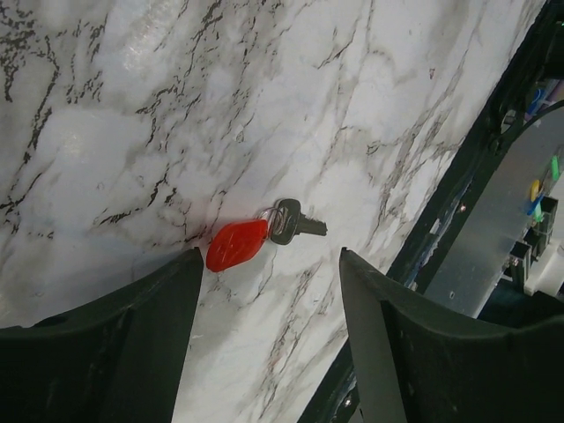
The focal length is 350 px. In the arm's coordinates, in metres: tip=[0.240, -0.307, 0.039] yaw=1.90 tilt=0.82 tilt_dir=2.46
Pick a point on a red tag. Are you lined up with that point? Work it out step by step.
Red tag: at (238, 241)
Where the gripper would land if lowered vertically: (250, 246)
Gap right in the image ≈ -0.007 m
Gap up in the image ≈ 0.007 m
Image right, in the arm's axes = (cos(yaw), sin(yaw)) = (cos(1.90), sin(1.90)) = (-0.323, 0.946)
Image up, in the arm's axes = (-sin(yaw), cos(yaw)) = (-0.946, -0.323)
Move = gap right × image right + gap up × image up = -0.007 × (-0.323, 0.946) + 0.007 × (-0.946, -0.323) = (-0.004, -0.009) m
Goal = tip + move = (0.240, -0.307) + (-0.004, -0.009) = (0.236, -0.316) m
Length of the move = √((-0.004)² + (-0.009)²) = 0.010 m
Lined up (within 0.02 m)? 0.010 < 0.02, so yes
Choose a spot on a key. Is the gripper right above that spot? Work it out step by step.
Key: at (291, 224)
Where the gripper would land if lowered vertically: (250, 246)
Gap right in the image ≈ 0.033 m
Gap up in the image ≈ -0.004 m
Image right, in the arm's axes = (cos(yaw), sin(yaw)) = (cos(1.90), sin(1.90)) = (-0.323, 0.946)
Image up, in the arm's axes = (-sin(yaw), cos(yaw)) = (-0.946, -0.323)
Move = gap right × image right + gap up × image up = 0.033 × (-0.323, 0.946) + (-0.004) × (-0.946, -0.323) = (-0.007, 0.033) m
Goal = tip + move = (0.240, -0.307) + (-0.007, 0.033) = (0.233, -0.274) m
Length of the move = √((-0.007)² + 0.033²) = 0.034 m
Lined up (within 0.02 m)? 0.034 ≥ 0.02, so no
